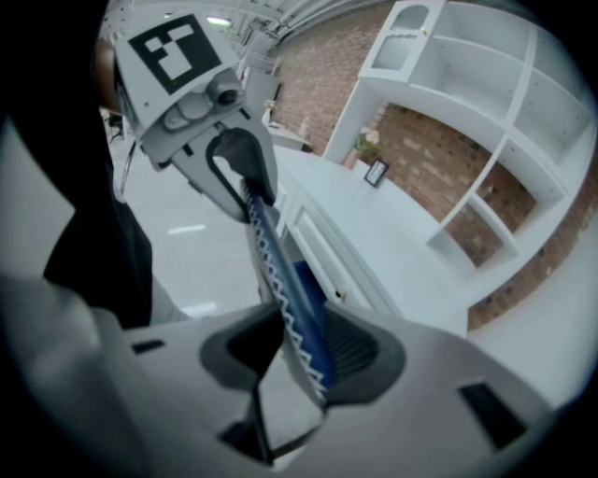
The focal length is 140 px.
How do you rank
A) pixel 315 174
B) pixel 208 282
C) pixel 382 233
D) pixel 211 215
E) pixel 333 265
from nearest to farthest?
pixel 333 265, pixel 382 233, pixel 315 174, pixel 208 282, pixel 211 215

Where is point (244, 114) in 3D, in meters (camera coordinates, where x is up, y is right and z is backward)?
(0.127, -0.062, -0.114)

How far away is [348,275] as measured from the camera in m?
0.293

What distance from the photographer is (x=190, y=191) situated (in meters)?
1.229

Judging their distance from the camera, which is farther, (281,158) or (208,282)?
(208,282)

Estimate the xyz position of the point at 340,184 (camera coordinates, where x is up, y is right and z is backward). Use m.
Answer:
(0.205, 0.150, -0.537)

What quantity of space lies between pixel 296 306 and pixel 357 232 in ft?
0.849

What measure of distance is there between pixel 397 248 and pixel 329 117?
133.2 cm

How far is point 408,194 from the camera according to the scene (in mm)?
675

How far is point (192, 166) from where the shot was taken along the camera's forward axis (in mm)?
92

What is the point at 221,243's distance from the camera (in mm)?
994

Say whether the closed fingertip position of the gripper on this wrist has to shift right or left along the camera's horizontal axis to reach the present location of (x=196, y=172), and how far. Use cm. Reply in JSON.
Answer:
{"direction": "left", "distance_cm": 8.4}

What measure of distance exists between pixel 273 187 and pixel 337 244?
0.661 feet

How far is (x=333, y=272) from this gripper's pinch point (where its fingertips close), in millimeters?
237

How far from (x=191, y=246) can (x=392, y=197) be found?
1358mm

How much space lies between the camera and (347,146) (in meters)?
0.786

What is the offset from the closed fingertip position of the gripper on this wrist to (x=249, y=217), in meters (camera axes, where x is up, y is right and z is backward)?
(0.071, -0.050, -0.037)

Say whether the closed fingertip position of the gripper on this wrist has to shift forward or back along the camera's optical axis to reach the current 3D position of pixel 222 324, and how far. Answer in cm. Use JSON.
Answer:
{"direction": "back", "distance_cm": 4.7}

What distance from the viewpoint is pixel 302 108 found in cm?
134.1

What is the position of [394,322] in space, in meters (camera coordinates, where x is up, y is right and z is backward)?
(-0.047, 0.049, -0.061)

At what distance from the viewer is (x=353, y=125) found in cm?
68.5

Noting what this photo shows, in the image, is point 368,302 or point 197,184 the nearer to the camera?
point 197,184

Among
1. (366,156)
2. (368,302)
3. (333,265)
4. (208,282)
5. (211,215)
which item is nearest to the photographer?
(368,302)

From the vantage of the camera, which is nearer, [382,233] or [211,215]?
[382,233]

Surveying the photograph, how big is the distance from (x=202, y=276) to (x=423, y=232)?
4.106ft

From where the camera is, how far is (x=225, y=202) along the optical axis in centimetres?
12.2

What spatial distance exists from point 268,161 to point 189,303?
92.1 cm
